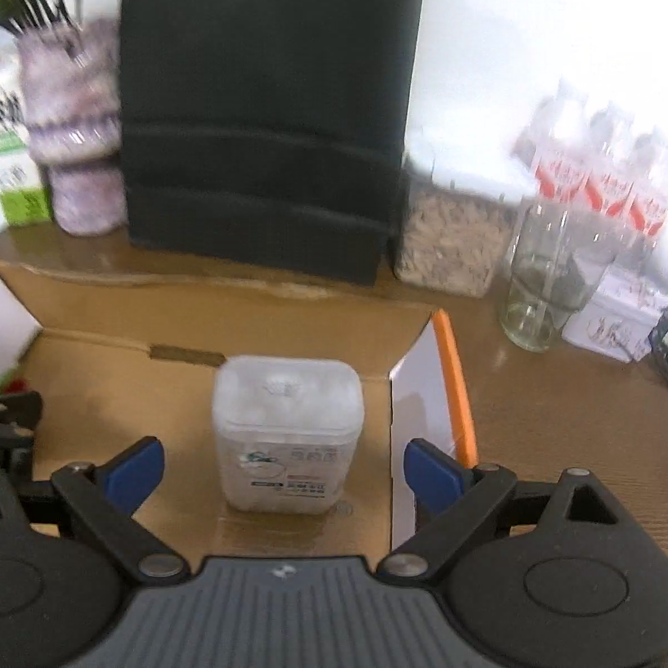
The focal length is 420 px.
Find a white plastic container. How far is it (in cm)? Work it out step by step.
Location: (288, 433)
Opposite edges: (213, 432), (358, 439)
Apparent span = √((358 − 213)² + (439 − 432)²) = 145 px
Physical span ≈ 6.2 cm
Distance from the camera = focal length × physical span / apparent span = 420 × 6.2 / 145 = 18.0 cm
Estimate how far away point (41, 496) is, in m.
0.076
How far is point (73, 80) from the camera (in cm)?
29.8
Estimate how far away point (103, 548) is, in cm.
6.1
